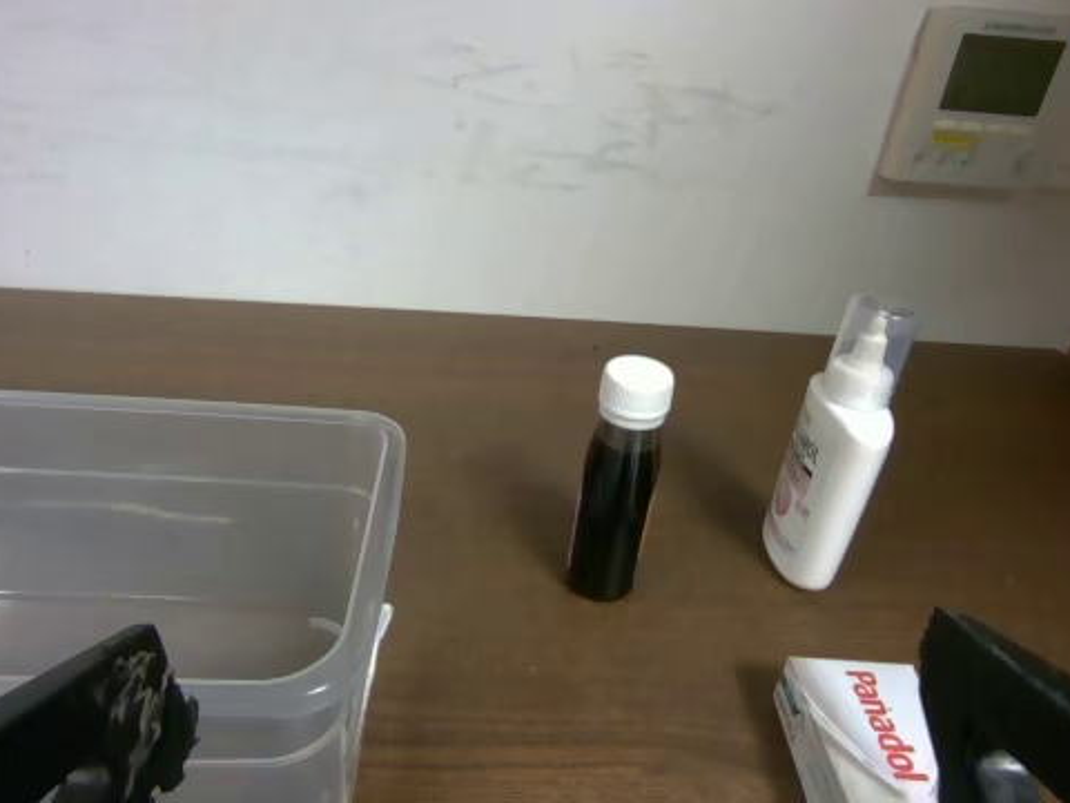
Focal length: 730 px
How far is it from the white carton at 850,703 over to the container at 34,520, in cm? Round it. Just about 33 centimetres.
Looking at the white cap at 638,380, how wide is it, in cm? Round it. Close to 3 centimetres.
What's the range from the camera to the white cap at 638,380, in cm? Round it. Roughly 30 centimetres.
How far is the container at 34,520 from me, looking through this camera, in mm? About 293 millimetres.
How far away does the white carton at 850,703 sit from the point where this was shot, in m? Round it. Looks like 0.27 metres.
